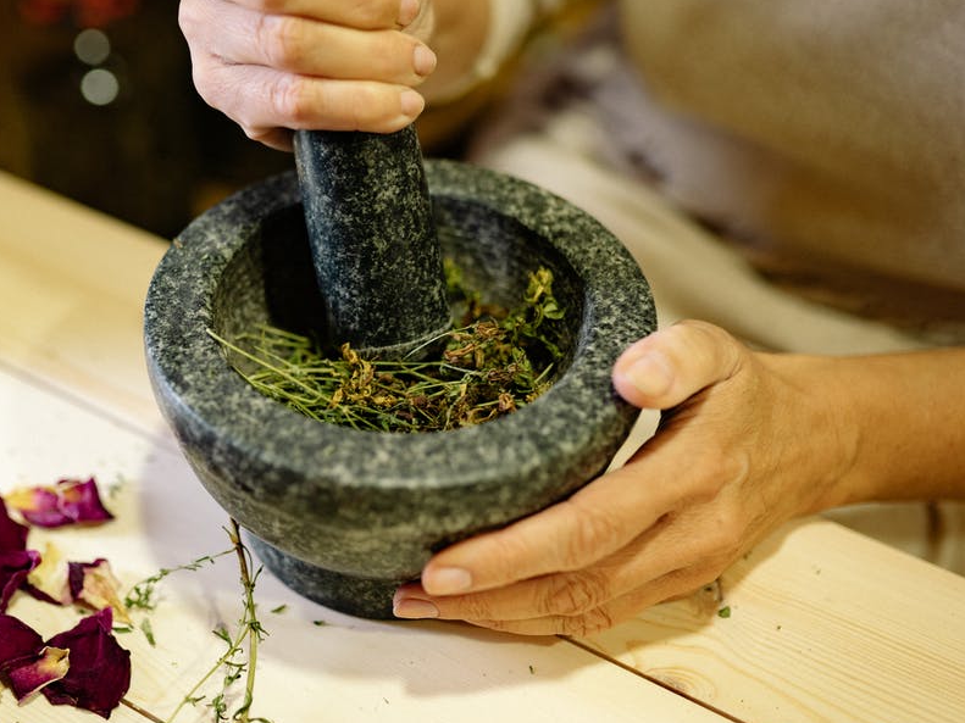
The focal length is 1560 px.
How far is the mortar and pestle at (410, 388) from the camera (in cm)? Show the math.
Opposite edges: (214, 501), (587, 212)
Physical span ~ 14.5 cm
Span in pixels = sqrt((587 - 214)**2 + (501 - 212)**2) = 472 px
Depth = focal length * physical span / span in pixels = 1560 * 14.5 / 472 = 47.9 cm
